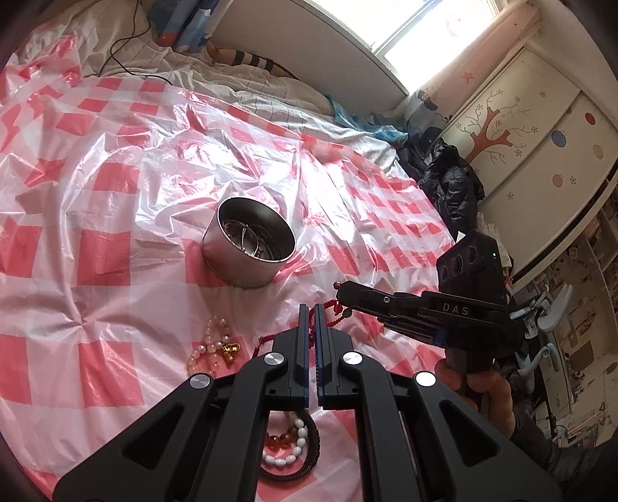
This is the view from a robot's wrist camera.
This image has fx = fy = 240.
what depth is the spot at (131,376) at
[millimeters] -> In this image, the depth of the spot at (131,376) is roughly 127 mm.
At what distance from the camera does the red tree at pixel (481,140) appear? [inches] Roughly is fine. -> The estimated depth of the red tree at pixel (481,140) from the camera is 50 in.
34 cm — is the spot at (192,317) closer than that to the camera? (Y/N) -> Y
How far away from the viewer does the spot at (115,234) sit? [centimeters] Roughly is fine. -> The camera is separated from the spot at (115,234) by 17 cm.
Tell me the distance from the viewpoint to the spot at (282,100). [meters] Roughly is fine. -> The spot at (282,100) has a depth from the camera of 0.73 m.
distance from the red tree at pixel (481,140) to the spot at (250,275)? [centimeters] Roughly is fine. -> The distance of the red tree at pixel (481,140) from the spot at (250,275) is about 191 cm.
